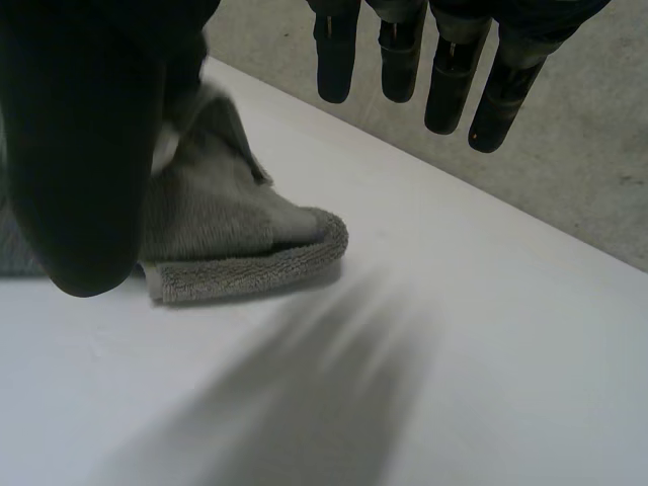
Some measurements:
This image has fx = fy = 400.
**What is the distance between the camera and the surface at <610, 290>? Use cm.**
Its depth is about 51.3 cm.

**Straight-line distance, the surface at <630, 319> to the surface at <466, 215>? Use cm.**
The distance is about 22.7 cm.

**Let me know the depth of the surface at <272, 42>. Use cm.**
Looks like 78.4 cm.

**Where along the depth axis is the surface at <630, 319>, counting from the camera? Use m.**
It's about 0.471 m away.

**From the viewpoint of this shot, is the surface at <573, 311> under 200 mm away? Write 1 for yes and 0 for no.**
0

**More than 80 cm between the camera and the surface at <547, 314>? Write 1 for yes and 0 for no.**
0

